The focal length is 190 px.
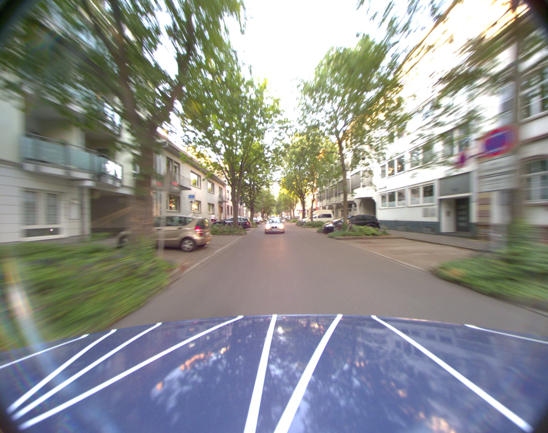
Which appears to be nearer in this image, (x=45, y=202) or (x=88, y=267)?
(x=88, y=267)

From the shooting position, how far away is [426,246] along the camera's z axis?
10.1 meters

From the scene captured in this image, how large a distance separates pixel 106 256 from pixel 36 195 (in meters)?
6.45

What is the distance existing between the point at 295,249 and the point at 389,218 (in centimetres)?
1288

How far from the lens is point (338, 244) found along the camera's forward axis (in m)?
11.4

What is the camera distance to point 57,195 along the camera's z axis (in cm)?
825

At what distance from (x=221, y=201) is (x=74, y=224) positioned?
2363cm

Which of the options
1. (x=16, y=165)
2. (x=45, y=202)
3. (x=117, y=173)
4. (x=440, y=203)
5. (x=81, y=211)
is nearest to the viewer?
(x=16, y=165)

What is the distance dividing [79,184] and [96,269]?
7.63 metres

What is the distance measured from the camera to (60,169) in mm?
8762

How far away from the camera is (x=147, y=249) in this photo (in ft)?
14.5

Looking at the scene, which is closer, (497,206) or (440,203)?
(497,206)

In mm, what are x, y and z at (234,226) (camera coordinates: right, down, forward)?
(-3477, 673, 16618)

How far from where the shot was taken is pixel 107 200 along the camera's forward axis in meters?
14.5

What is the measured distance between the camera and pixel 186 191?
20.2 meters

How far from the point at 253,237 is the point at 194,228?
22.6 ft

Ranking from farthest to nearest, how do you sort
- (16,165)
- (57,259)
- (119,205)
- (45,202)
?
(119,205) > (45,202) > (16,165) > (57,259)

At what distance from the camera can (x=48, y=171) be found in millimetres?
7416

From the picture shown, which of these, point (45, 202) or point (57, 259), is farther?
point (45, 202)

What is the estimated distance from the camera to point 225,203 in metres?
36.1

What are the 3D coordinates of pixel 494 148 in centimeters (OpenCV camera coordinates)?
(436, -139, 383)

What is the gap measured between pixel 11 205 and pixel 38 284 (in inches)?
291

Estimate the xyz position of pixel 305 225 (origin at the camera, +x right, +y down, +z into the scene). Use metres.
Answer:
(4.05, 0.90, 25.68)
